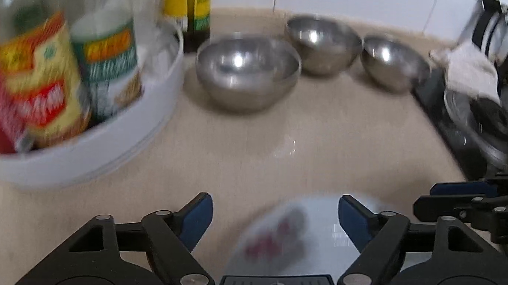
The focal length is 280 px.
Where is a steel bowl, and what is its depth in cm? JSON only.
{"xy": [246, 72], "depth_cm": 31.5}
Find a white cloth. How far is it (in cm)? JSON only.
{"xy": [472, 75], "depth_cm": 44.4}
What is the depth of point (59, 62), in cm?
14.2
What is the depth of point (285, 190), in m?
0.24
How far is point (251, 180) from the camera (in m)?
0.24
